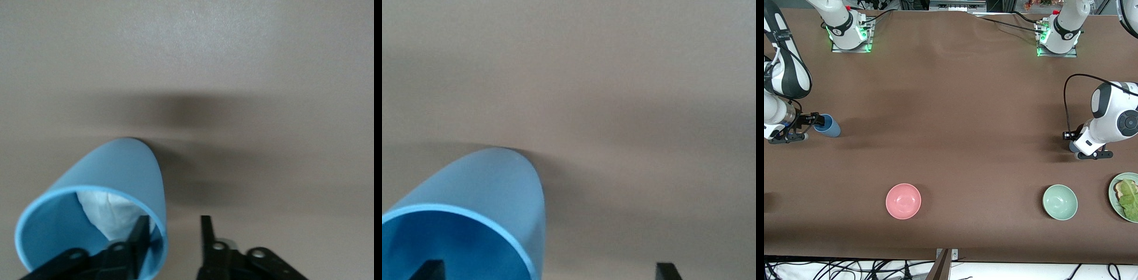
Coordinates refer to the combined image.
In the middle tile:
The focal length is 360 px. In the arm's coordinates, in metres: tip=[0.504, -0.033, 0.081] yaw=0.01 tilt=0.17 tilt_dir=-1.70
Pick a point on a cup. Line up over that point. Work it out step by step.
Cup: at (491, 194)
Where the gripper would land: (562, 192)
Error right in the picture ≈ -0.027 m
Error up in the picture ≈ 0.036 m
Picture right, in the arm's axes = (cos(yaw), sin(yaw)) = (cos(0.01), sin(0.01)) = (1.000, 0.010)
Picture up, in the arm's axes = (-sin(yaw), cos(yaw)) = (-0.010, 1.000)
Move = error right × picture right + error up × picture up = -0.027 × (1.000, 0.010) + 0.036 × (-0.010, 1.000) = (-0.027, 0.036) m
Goal = tip + move = (0.504, -0.033) + (-0.027, 0.036) = (0.477, 0.003) m
Distance to move = √((-0.027)² + 0.036²) = 0.045 m
Lined up to begin with (within 0.02 m)? 0.045 ≥ 0.02, so no
